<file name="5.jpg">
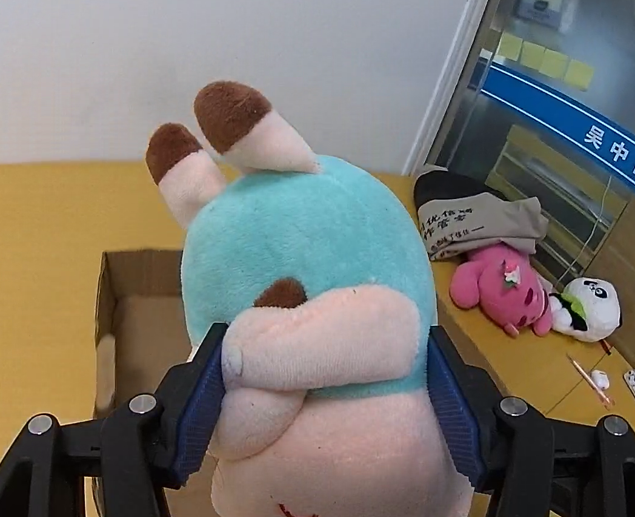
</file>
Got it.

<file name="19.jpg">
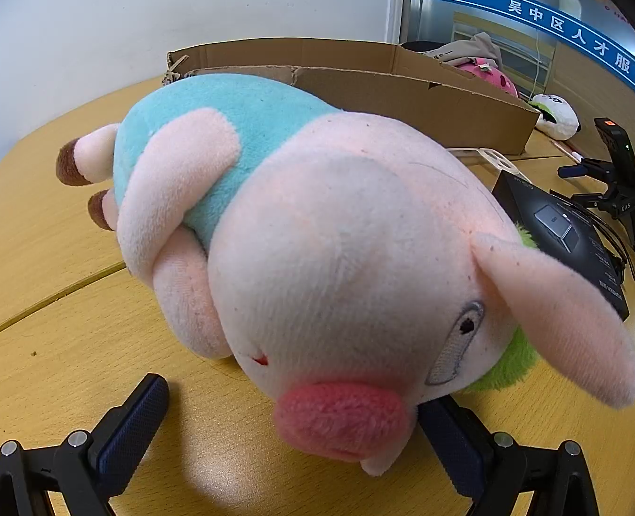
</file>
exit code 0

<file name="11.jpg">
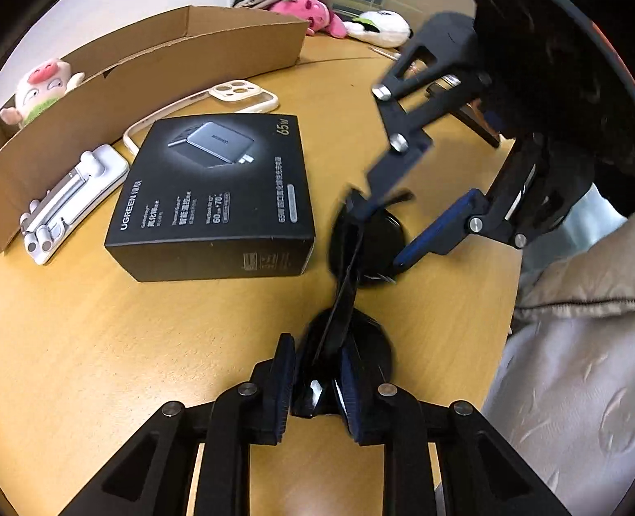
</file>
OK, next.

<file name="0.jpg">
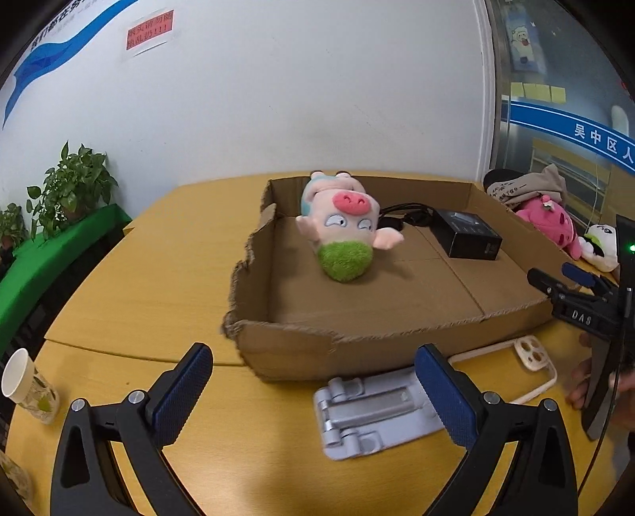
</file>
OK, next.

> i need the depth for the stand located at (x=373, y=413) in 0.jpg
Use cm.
~15.5 centimetres
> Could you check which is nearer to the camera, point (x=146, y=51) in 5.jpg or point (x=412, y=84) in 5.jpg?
point (x=146, y=51) in 5.jpg
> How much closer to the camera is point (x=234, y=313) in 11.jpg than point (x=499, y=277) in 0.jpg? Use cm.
16.6 centimetres
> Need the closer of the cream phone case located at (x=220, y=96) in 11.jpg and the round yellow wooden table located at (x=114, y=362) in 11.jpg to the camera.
the round yellow wooden table
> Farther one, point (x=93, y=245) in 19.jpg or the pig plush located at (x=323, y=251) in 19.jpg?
point (x=93, y=245) in 19.jpg
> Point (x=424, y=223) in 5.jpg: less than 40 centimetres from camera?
no
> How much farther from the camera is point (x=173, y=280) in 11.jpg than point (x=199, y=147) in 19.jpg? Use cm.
7.5 centimetres
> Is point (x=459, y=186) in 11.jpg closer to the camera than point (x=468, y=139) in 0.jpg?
yes
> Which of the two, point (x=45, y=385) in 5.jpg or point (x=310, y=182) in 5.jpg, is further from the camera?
point (x=45, y=385) in 5.jpg
